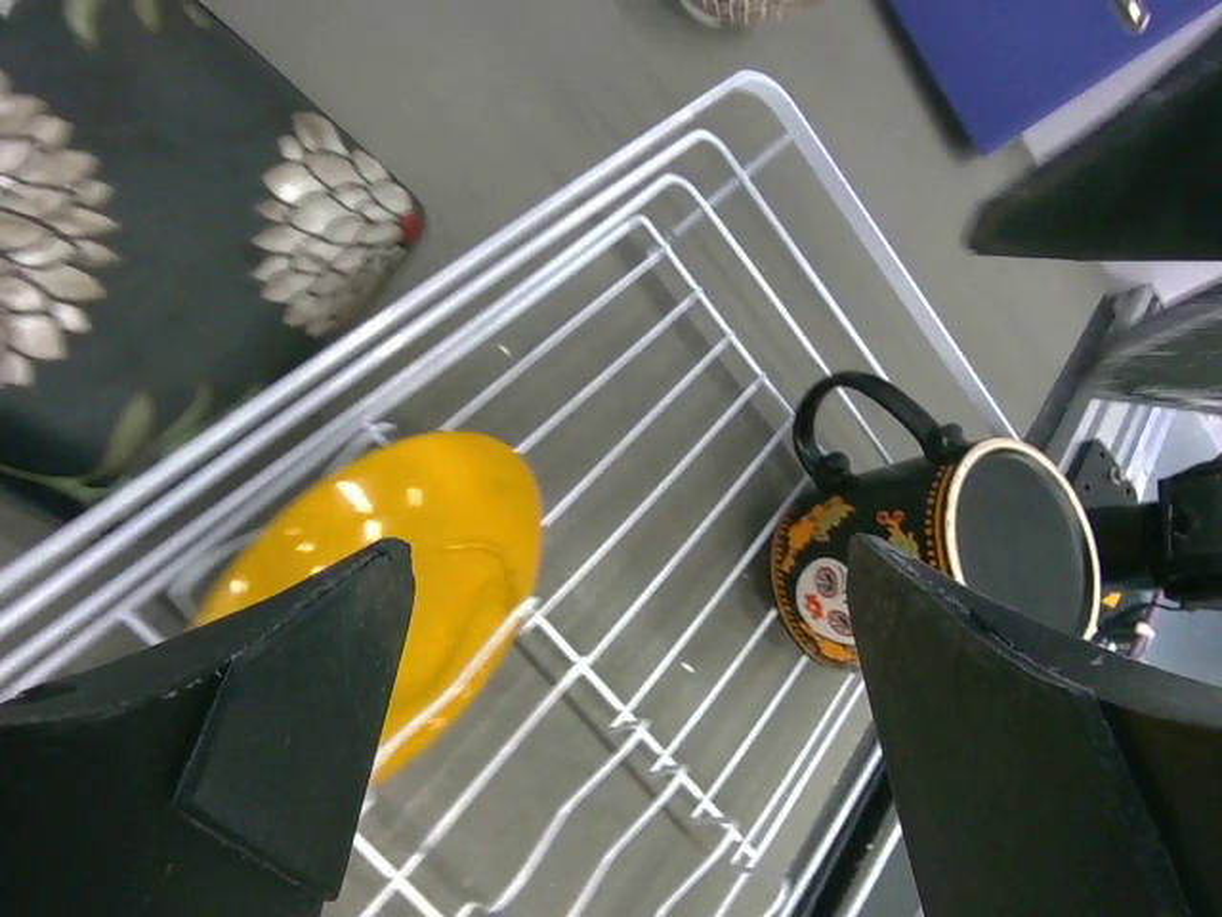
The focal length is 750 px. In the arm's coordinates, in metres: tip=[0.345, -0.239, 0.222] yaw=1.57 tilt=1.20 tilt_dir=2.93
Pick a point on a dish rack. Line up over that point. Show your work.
Dish rack: pixel (655, 759)
Where the gripper would land: (462, 603)
Error right in the picture: about 0.125 m
Error up in the picture: about -0.065 m
Picture right, in the arm's axes = (cos(yaw), sin(yaw)) = (cos(1.57), sin(1.57)) = (0.001, 1.000)
Picture up, in the arm's axes = (-sin(yaw), cos(yaw)) = (-1.000, 0.001)
Move = error right * picture right + error up * picture up = 0.125 * (0.001, 1.000) + (-0.065) * (-1.000, 0.001) = (0.065, 0.125) m
Target = tip + move = (0.345, -0.239) + (0.065, 0.125) = (0.410, -0.114) m
Length of the move = sqrt(0.065^2 + 0.125^2) = 0.141 m
Already lined up (within 0.02 m)? 0.141 >= 0.02, so no
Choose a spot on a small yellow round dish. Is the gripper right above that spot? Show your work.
Small yellow round dish: pixel (455, 495)
Where the gripper would land: (462, 603)
Error right in the picture: about -0.010 m
Error up in the picture: about 0.031 m
Picture right, in the arm's axes = (cos(yaw), sin(yaw)) = (cos(1.57), sin(1.57)) = (0.001, 1.000)
Picture up, in the arm's axes = (-sin(yaw), cos(yaw)) = (-1.000, 0.001)
Move = error right * picture right + error up * picture up = -0.010 * (0.001, 1.000) + 0.031 * (-1.000, 0.001) = (-0.031, -0.010) m
Target = tip + move = (0.345, -0.239) + (-0.031, -0.010) = (0.314, -0.249) m
Length of the move = sqrt((-0.031)^2 + (-0.010)^2) = 0.033 m
Lined up (within 0.02 m)? 0.033 >= 0.02, so no
